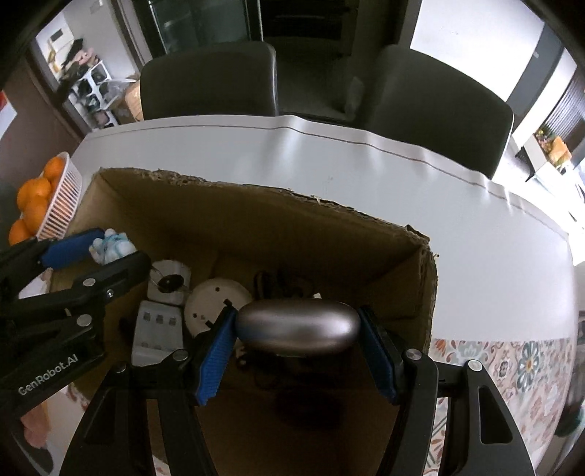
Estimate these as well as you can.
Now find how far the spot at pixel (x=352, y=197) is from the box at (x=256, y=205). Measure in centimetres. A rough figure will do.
19 centimetres
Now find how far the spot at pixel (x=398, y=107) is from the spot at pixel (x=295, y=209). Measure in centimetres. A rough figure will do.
48 centimetres
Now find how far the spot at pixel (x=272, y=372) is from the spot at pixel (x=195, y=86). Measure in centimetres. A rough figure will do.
51 centimetres
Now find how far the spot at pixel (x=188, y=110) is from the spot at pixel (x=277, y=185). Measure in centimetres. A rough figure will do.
31 centimetres
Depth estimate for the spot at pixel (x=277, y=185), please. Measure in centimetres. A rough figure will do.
29 centimetres
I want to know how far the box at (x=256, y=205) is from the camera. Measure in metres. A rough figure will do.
0.12 metres
